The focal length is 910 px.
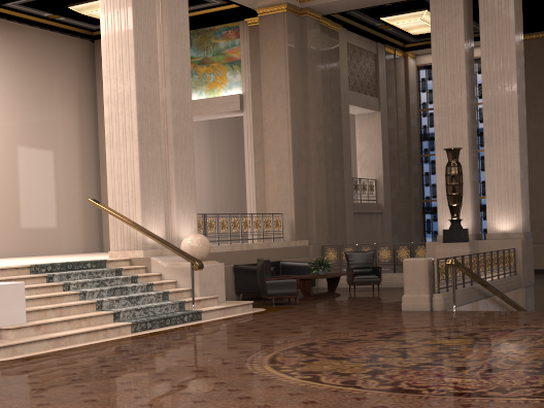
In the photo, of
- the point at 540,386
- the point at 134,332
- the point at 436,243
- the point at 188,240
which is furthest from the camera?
the point at 436,243

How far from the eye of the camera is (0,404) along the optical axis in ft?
23.5

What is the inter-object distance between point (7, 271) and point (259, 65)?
409 inches

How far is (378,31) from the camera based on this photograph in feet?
80.8

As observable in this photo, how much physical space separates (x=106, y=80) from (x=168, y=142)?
5.14 feet

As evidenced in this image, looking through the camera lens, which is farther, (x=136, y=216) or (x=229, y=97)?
(x=229, y=97)

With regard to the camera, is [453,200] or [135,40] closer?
[135,40]

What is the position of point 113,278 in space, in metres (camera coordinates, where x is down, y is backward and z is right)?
(1.15, -13.84, -2.44)

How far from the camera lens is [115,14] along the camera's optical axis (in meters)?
15.5

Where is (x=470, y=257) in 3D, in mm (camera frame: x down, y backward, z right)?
(912, -15714, 3357)

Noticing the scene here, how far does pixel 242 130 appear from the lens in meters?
29.9

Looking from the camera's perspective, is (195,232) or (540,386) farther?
(195,232)

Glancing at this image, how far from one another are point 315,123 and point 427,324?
9.62 m

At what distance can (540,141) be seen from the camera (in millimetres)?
25146

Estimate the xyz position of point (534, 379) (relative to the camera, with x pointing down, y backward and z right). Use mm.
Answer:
(1464, -7667, 2171)

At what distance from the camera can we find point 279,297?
15946mm

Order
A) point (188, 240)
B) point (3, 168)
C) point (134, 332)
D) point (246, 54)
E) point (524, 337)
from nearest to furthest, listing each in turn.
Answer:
1. point (524, 337)
2. point (134, 332)
3. point (188, 240)
4. point (3, 168)
5. point (246, 54)

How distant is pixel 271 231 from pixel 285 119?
2.60 metres

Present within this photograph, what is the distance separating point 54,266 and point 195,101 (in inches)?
372

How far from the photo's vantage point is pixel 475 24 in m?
24.4

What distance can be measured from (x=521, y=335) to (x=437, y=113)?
948 centimetres

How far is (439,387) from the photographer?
24.3 ft

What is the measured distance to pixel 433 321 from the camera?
12.4 meters
